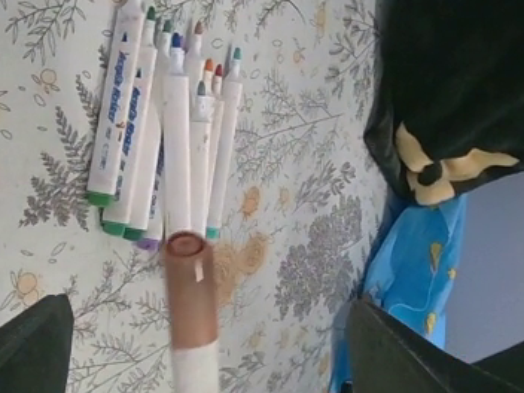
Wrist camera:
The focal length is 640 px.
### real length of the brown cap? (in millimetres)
30 millimeters.

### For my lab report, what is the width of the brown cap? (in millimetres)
12 millimeters.

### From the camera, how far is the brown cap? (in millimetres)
156 millimeters.

